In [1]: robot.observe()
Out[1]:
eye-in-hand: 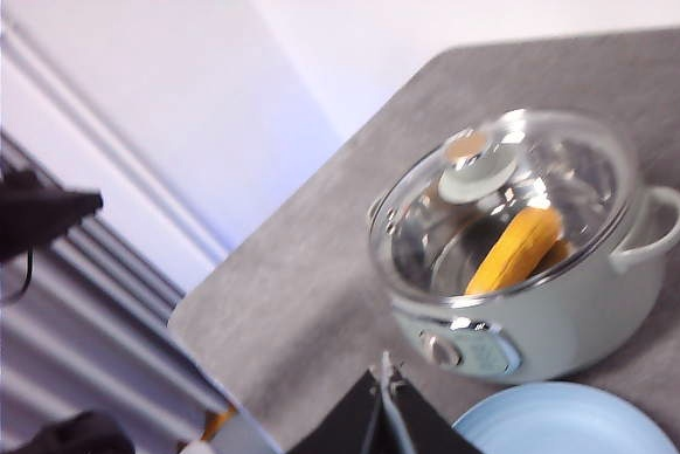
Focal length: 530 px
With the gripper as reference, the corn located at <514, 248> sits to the right.
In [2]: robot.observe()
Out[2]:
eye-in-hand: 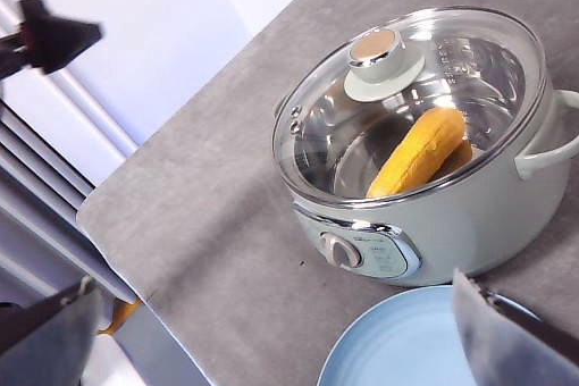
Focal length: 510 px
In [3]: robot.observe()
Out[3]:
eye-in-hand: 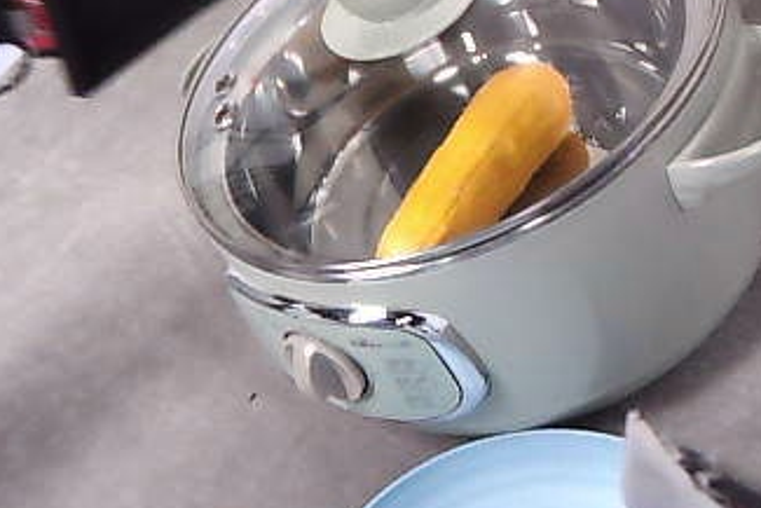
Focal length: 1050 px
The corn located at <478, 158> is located 35.8 centimetres from the end effector's fingertips.
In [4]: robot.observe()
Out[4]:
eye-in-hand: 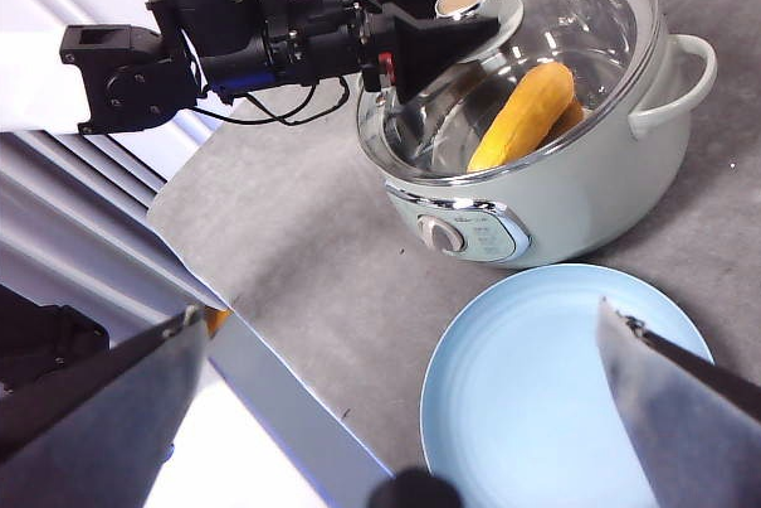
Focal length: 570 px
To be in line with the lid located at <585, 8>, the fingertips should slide 14.6 centimetres right.
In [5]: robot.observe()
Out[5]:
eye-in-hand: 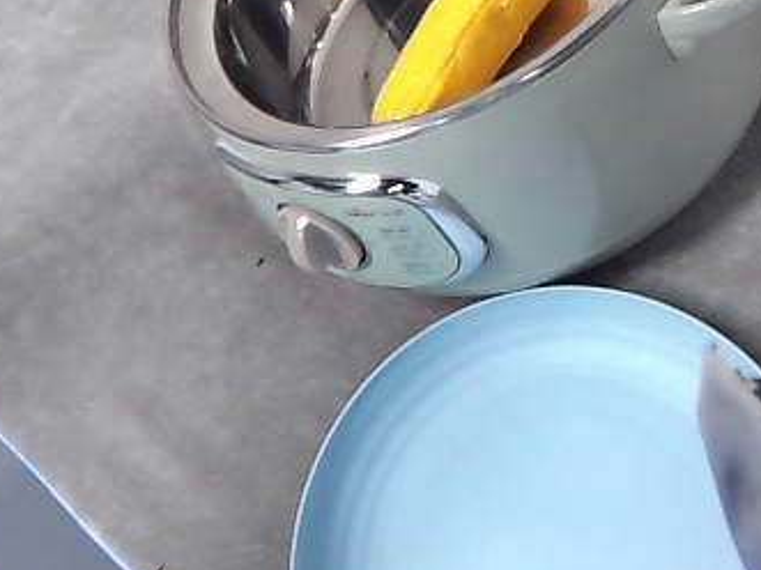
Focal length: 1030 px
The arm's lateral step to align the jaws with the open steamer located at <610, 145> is 9.4 centimetres right.
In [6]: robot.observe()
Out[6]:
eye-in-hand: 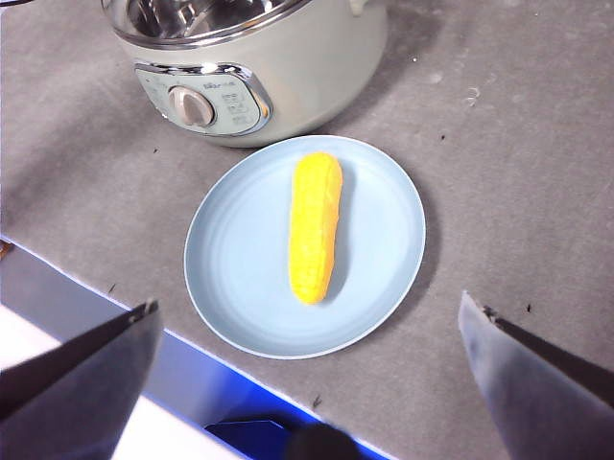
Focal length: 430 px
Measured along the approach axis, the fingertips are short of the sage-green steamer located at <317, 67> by 26.3 centimetres.
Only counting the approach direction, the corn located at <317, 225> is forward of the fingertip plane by 20.2 centimetres.
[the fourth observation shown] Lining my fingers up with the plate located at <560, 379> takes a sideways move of 11.0 centimetres right.
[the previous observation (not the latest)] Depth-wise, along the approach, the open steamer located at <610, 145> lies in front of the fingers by 24.0 centimetres.
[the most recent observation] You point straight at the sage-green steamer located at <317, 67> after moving 0.3 centimetres right and 6.7 centimetres up.
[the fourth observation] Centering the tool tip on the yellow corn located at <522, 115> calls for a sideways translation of 9.5 centimetres right.
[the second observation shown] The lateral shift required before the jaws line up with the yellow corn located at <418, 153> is 12.7 centimetres right.
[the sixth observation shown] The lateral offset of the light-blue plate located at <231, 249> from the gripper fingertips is 7.3 centimetres left.
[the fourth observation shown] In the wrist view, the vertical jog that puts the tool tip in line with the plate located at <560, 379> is 18.5 centimetres down.
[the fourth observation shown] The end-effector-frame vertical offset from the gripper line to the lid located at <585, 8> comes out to 6.1 centimetres up.
